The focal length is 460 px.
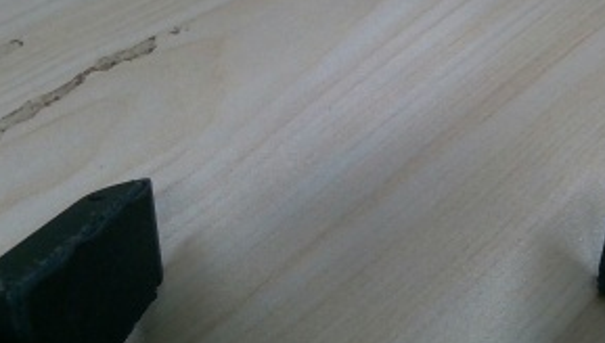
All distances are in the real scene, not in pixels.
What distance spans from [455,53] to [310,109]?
0.043m

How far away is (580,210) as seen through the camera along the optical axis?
0.326 ft

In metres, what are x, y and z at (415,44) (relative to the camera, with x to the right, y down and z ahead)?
(0.031, -0.035, 0.123)

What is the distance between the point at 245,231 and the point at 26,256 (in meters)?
0.046

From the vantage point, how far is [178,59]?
12.6 centimetres

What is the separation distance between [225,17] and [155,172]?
51 mm

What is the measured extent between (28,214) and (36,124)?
0.025 meters

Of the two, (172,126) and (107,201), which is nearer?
(107,201)

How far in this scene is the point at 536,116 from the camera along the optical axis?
11.1cm

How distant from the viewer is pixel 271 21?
0.428ft

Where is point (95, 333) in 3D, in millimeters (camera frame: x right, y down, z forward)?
(-30, 24, 69)

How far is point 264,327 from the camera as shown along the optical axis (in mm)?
94

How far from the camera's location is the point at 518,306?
3.60 inches

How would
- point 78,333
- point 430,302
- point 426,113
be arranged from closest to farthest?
point 78,333 → point 430,302 → point 426,113

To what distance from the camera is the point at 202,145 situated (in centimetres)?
11.4

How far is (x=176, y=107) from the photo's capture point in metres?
0.119

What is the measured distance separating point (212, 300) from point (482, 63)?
0.297ft

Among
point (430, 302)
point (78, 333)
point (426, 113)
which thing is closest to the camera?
point (78, 333)

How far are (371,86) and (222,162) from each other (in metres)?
0.043

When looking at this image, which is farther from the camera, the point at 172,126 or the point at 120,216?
the point at 172,126

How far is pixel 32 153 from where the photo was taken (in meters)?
0.116

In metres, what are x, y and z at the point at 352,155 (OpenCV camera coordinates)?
(0.012, -0.004, 0.110)

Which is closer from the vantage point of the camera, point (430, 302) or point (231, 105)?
point (430, 302)
